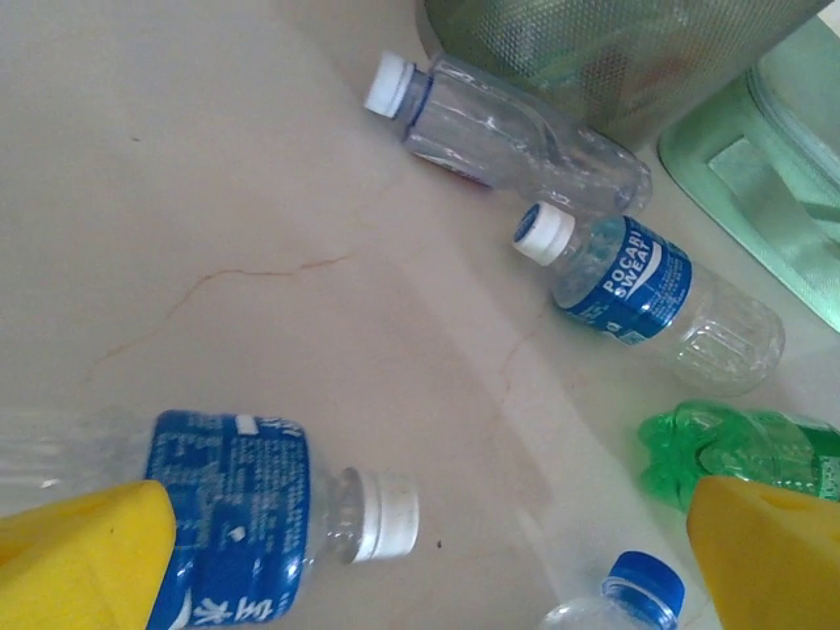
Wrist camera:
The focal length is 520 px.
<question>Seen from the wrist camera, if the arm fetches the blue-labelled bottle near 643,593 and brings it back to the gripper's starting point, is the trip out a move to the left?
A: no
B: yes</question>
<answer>A</answer>
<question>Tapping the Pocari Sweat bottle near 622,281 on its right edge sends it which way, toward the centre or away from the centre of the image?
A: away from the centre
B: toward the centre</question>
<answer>B</answer>
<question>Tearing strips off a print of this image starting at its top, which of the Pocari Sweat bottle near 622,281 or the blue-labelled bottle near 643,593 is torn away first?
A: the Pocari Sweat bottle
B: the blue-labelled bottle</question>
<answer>A</answer>
